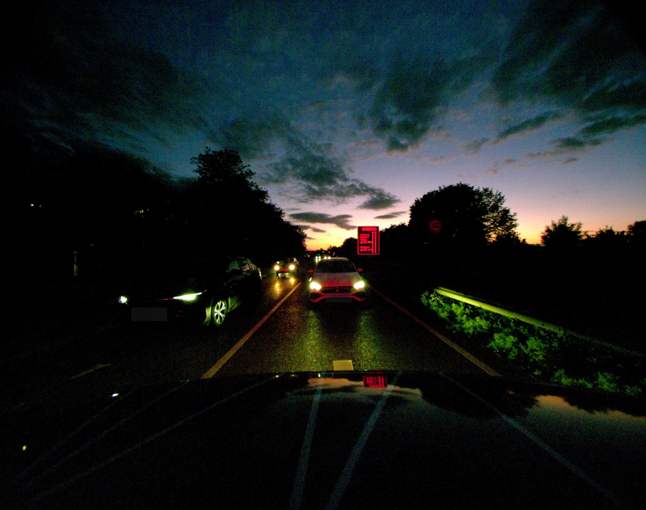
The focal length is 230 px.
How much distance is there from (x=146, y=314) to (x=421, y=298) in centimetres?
640

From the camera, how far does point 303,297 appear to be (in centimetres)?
910

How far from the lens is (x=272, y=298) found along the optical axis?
9096mm

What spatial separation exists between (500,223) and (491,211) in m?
1.75

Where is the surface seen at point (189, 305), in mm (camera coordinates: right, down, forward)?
(-2610, 919, 4385)

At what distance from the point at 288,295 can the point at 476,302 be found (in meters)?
6.93

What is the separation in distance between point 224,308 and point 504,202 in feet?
118

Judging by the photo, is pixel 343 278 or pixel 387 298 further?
pixel 387 298

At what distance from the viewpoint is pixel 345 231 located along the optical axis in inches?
1033

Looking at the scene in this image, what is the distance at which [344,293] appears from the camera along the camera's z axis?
6.84 metres

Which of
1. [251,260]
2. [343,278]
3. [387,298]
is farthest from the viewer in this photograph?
[251,260]

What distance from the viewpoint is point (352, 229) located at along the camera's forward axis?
86.6 feet

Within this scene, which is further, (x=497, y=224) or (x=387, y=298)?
(x=497, y=224)

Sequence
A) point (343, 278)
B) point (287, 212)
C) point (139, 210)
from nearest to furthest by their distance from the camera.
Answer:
point (343, 278) → point (139, 210) → point (287, 212)

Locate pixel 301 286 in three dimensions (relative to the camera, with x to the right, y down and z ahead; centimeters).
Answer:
(-122, 159, 1221)

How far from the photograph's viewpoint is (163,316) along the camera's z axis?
4168 millimetres

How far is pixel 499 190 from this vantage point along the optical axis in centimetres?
2872

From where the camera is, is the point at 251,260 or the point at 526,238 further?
the point at 526,238

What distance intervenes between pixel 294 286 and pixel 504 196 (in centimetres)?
3097

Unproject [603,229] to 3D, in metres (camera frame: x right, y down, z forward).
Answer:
(60.20, -5.91, 48.86)

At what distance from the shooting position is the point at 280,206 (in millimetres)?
61933

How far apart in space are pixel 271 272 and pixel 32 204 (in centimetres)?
2168

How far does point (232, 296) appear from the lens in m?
5.61
